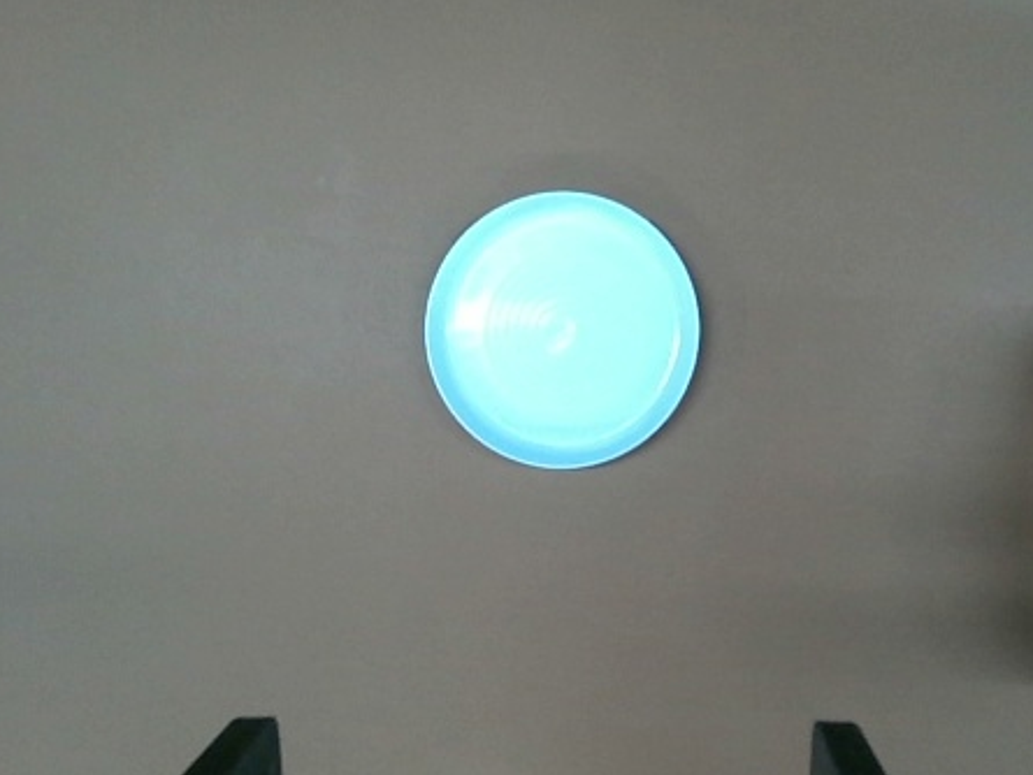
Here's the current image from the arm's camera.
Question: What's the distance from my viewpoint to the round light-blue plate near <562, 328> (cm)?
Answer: 61.8 centimeters.

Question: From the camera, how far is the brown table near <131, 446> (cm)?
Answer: 64.6 centimeters.

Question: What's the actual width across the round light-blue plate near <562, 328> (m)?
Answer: 0.185 meters.

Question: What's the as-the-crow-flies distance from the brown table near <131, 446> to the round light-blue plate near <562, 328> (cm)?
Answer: 32.5 centimeters.

